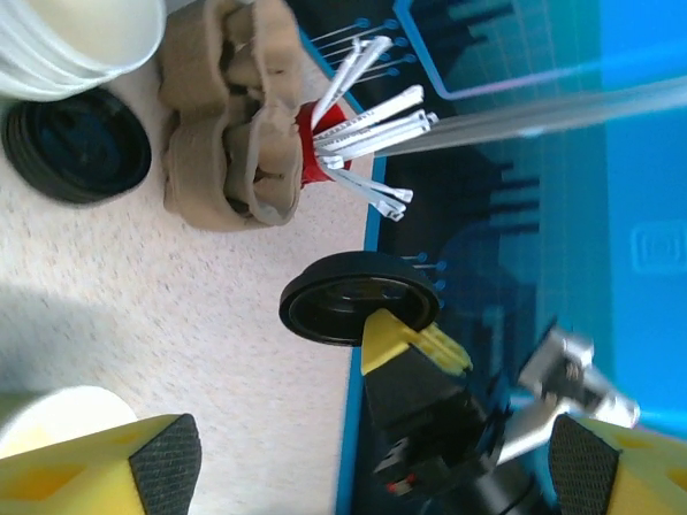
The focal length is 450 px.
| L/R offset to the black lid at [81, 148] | left: 22.8 centimetres |
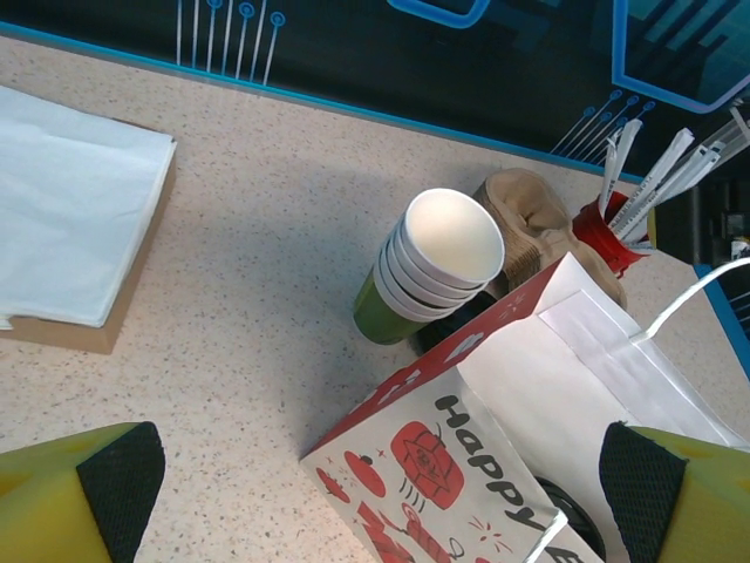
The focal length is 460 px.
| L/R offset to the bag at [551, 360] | right: 10.3 centimetres |
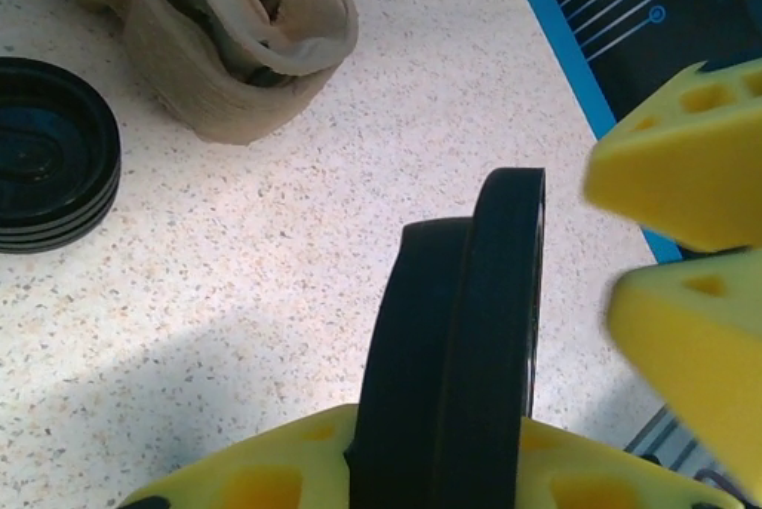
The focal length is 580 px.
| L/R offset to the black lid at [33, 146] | left: 20.1 centimetres |
